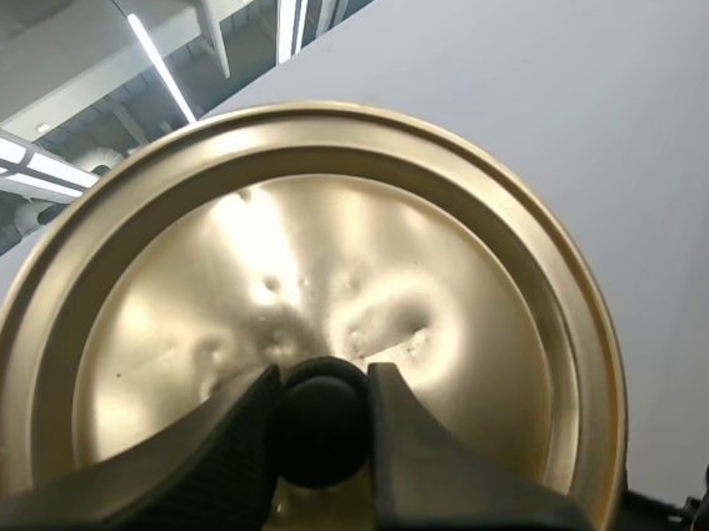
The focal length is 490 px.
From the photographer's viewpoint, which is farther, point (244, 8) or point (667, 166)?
point (244, 8)

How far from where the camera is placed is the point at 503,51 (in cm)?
44.1

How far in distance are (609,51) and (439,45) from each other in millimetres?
177

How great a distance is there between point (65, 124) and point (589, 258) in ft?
7.869

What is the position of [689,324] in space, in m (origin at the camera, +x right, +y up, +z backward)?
(0.356, -0.063, -0.493)

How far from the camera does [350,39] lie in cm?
41.4

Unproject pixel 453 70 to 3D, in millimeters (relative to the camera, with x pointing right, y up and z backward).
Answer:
(89, 175, -433)

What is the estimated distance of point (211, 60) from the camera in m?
2.411

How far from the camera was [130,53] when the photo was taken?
84.63 inches

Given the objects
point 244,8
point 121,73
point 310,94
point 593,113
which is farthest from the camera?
point 244,8

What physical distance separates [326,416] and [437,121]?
366 mm

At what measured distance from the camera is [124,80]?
7.072 ft

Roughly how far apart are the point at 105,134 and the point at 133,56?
1.221 ft

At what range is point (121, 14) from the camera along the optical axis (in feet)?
7.014

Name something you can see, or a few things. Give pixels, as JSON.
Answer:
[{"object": "lid", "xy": [397, 249]}]

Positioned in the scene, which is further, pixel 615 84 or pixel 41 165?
pixel 41 165

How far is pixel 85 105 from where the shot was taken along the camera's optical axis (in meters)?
2.131

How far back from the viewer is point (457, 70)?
0.434 meters
